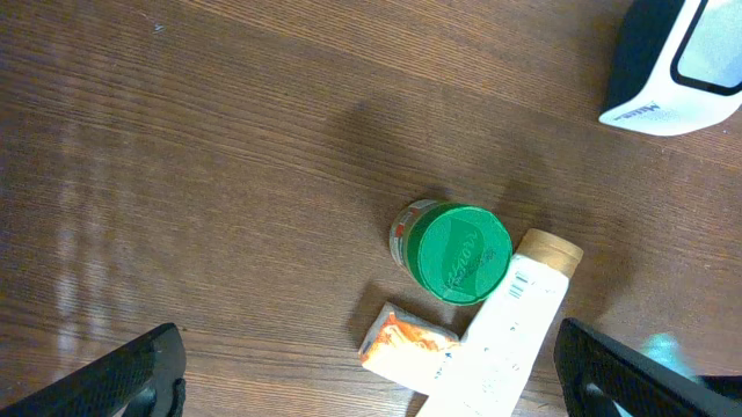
> The gripper needs to line up with the green-lidded jar; what side-to-side move does that take? Reply in plain English.
Roughly 5.0cm to the right for the green-lidded jar.
> In the approach direction, what's the distance between the fingertips and the green-lidded jar? Reply in plain English.
Around 13.8cm to go.
